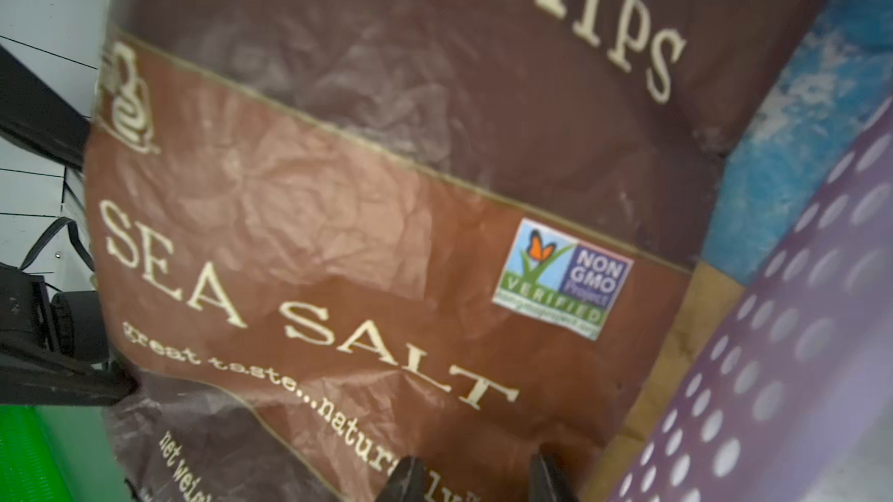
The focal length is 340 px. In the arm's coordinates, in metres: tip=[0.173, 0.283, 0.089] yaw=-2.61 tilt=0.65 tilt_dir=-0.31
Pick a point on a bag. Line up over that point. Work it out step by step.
Bag: at (475, 458)
Spot straight below the gripper: (477, 474)
Gap right in the picture ≈ 0.000 m
Gap up in the picture ≈ 0.007 m
Picture right, in the arm's axes = (cos(yaw), sin(yaw)) = (cos(-2.61), sin(-2.61)) = (-0.862, -0.507)
Picture up, in the arm's axes = (-sin(yaw), cos(yaw)) = (0.507, -0.862)
Move = gap right * picture right + gap up * picture up = 0.000 * (-0.862, -0.507) + 0.007 * (0.507, -0.862) = (0.004, -0.006) m
Goal = tip + move = (0.173, 0.283) + (0.004, -0.006) = (0.177, 0.277) m
Length of the move = sqrt(0.004^2 + (-0.006)^2) = 0.007 m
Lined up before the move (within 0.02 m)? 0.007 < 0.02, so yes
